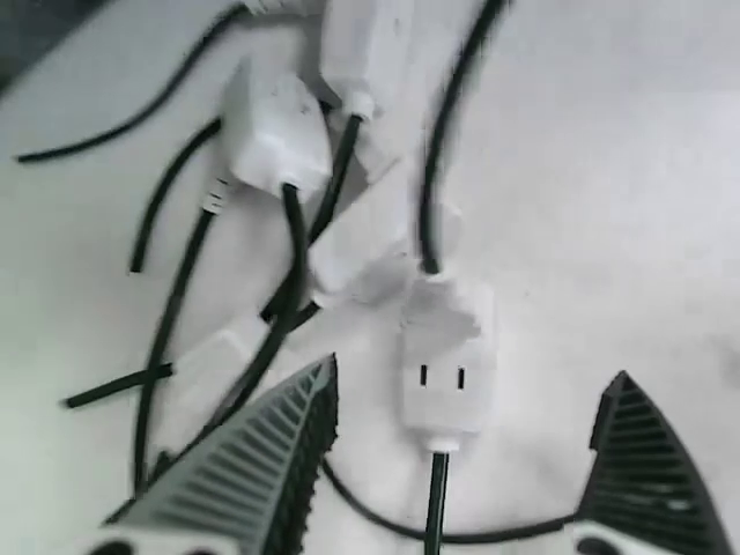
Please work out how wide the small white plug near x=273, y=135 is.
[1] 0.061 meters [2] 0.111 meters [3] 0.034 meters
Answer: [3]
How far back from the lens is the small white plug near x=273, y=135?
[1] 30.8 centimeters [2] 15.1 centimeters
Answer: [2]
